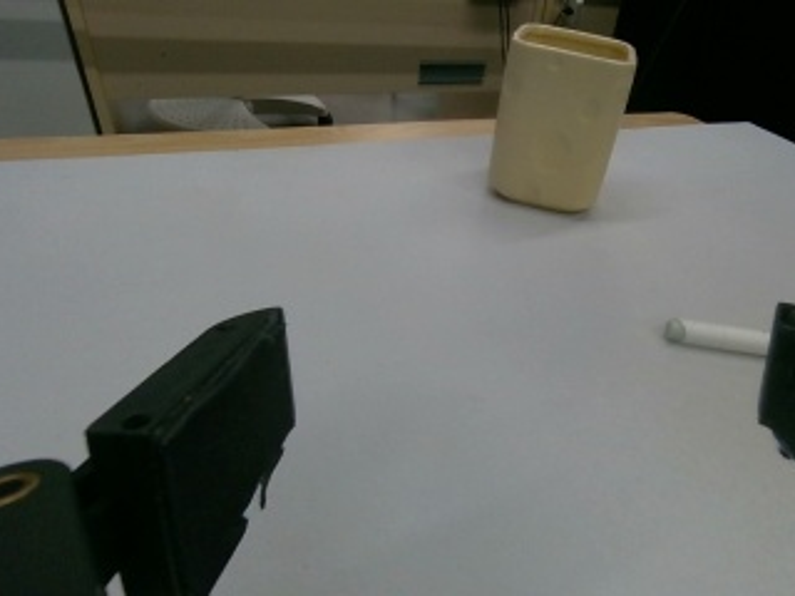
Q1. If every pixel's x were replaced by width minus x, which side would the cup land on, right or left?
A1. left

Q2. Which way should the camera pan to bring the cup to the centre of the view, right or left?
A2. right

